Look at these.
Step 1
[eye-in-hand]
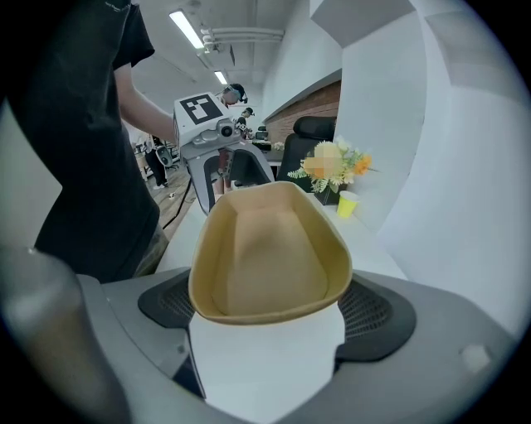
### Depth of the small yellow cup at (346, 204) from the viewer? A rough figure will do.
Roughly 37 cm.

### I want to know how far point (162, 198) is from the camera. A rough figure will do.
Roughly 196 cm.

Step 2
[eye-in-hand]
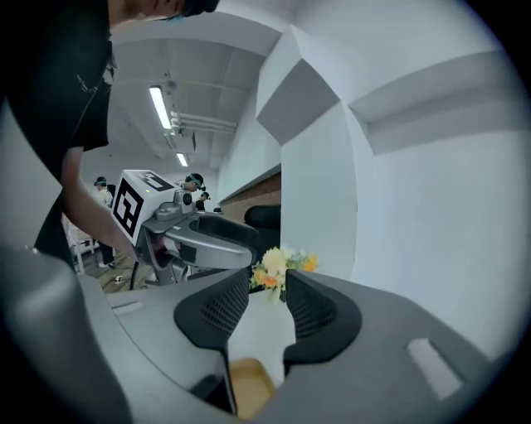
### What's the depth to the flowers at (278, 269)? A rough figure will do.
Roughly 31 cm.

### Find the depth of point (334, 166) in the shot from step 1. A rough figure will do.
Roughly 29 cm.

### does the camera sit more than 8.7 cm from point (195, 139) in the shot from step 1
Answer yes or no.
Yes.

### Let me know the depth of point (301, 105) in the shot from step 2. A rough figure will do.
Roughly 41 cm.

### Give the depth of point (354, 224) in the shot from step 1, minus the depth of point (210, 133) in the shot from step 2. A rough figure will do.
-257 cm.

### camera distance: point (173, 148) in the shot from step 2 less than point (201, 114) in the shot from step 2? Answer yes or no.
No.

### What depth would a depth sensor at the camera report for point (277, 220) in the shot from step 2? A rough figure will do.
Roughly 85 cm.

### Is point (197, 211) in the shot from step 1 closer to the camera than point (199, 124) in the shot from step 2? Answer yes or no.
Yes.

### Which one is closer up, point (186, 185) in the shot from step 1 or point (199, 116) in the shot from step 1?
Point (199, 116) in the shot from step 1.

